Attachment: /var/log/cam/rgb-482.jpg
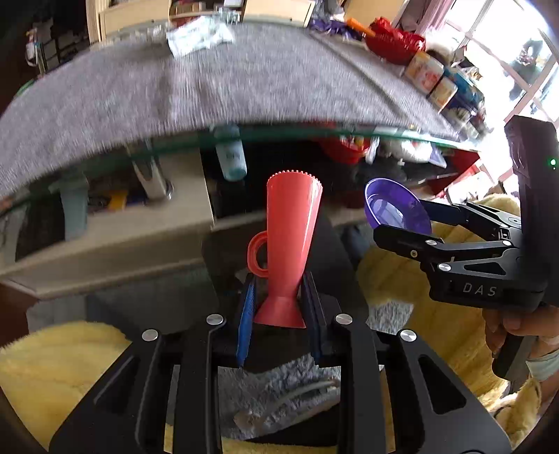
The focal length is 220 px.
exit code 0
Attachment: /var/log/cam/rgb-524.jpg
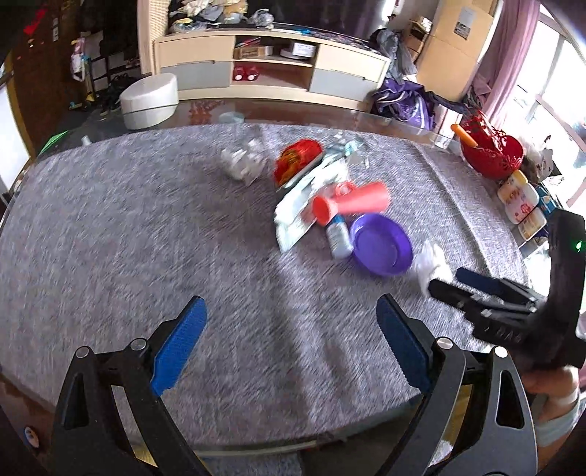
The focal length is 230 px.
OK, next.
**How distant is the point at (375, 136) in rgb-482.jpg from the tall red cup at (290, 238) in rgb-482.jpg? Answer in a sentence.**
The distance from the tall red cup at (290, 238) in rgb-482.jpg to the point at (375, 136) in rgb-482.jpg is 18.0 cm.

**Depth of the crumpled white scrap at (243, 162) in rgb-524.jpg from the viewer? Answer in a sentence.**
The crumpled white scrap at (243, 162) in rgb-524.jpg appears at a camera distance of 23.7 cm.

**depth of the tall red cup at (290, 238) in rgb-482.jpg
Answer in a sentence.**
The camera sees the tall red cup at (290, 238) in rgb-482.jpg at a depth of 11.6 cm.

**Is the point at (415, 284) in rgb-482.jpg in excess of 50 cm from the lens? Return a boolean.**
False

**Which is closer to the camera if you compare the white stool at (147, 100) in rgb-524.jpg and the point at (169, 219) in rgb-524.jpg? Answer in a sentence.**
Comparing the white stool at (147, 100) in rgb-524.jpg with the point at (169, 219) in rgb-524.jpg, the nearer to the camera is the point at (169, 219) in rgb-524.jpg.

